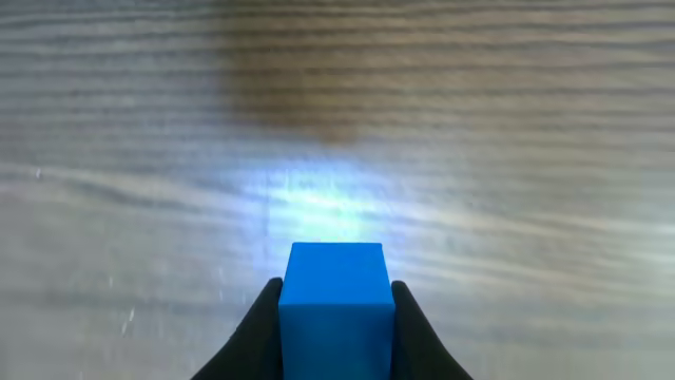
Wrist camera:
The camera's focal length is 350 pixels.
[INFO] range to the cube at (335, 307): 7.4 centimeters.
[INFO] 3D distance between the spot at pixel (61, 319) and the cube at (335, 307): 20.7 centimeters.
[INFO] the spot at pixel (29, 19) camera distance: 14.5 centimeters.
[INFO] the spot at pixel (374, 113) distance from lens: 16.5 centimeters.
[INFO] the spot at pixel (58, 352) z distance from camera: 20.6 centimeters.
[INFO] the spot at pixel (145, 76) camera distance: 15.5 centimeters.
[INFO] the spot at pixel (452, 222) z-depth: 18.5 centimeters.
[INFO] far object the spot at pixel (276, 347) vs the spot at pixel (61, 319): The spot at pixel (61, 319).
